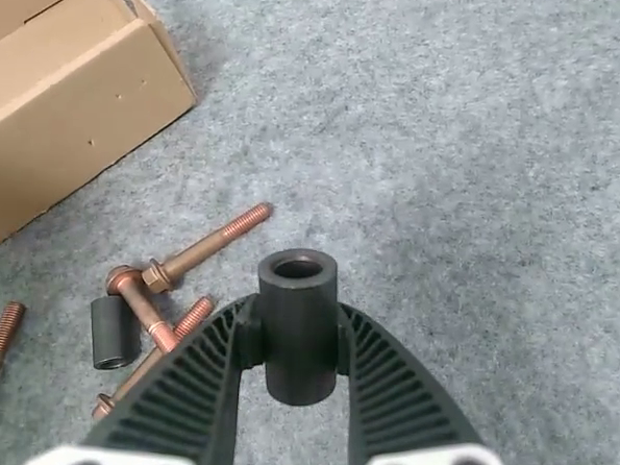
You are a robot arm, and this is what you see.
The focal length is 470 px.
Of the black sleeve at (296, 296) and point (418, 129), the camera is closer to the black sleeve at (296, 296).
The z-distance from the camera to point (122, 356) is 23.6 cm.
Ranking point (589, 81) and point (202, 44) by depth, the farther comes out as point (202, 44).
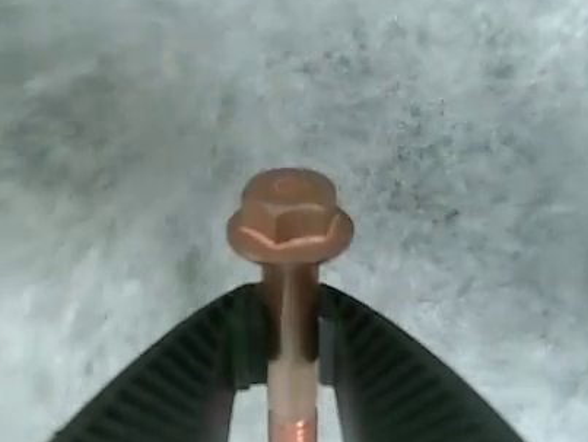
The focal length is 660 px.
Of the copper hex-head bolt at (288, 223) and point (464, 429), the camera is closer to point (464, 429).
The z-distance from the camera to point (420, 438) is 8.8 cm.
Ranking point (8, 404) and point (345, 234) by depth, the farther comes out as point (8, 404).
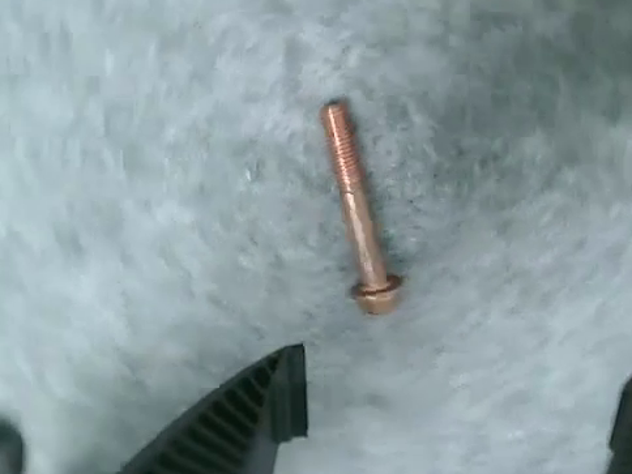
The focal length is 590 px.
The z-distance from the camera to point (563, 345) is 23.8 cm.
